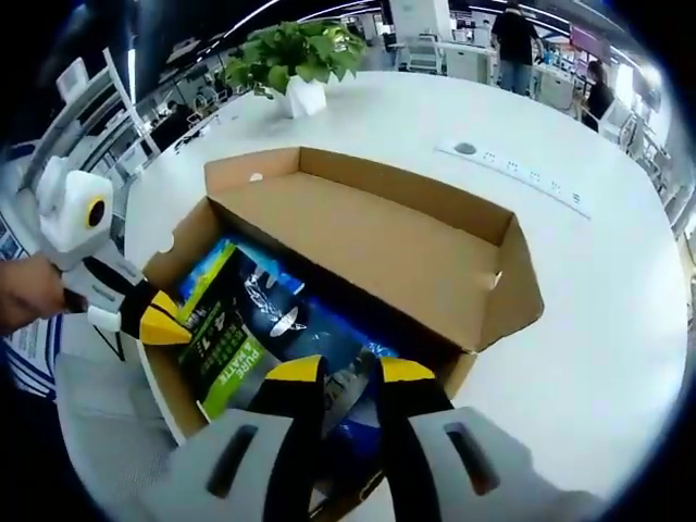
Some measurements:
**Question:** How far does the camera sit from the point at column 220, row 367 (centimeters)? Format: JSON
**Answer:** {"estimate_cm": 13.6}

**Question:** What's the distance to the point at column 277, row 442 from the camera position (centimeters)? Format: JSON
**Answer:** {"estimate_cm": 4.5}

**Question:** Pick the nearer of the point at column 504, row 181 and the point at column 241, row 401. Format: JSON
**Answer:** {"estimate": "point at column 241, row 401"}

**Question:** Along the viewing direction, how far away is the point at column 510, row 320 (centimeters)? Format: JSON
**Answer:** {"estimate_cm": 8.5}

**Question:** How far from the camera would you say the point at column 187, row 255 is (centimeters)? Format: JSON
**Answer:** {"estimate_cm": 22.8}

**Question:** Now find how far the point at column 504, row 181 is from the point at column 277, row 442. In centimeters, please. Format: JSON
**Answer:** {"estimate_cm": 36.7}

**Question:** the depth at the point at column 520, row 339 (centimeters)? Format: JSON
**Answer:** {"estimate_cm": 15.5}

**Question:** dist the point at column 520, row 339 to the point at column 220, row 367 (centimeters)? Format: JSON
**Answer:** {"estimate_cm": 25.1}

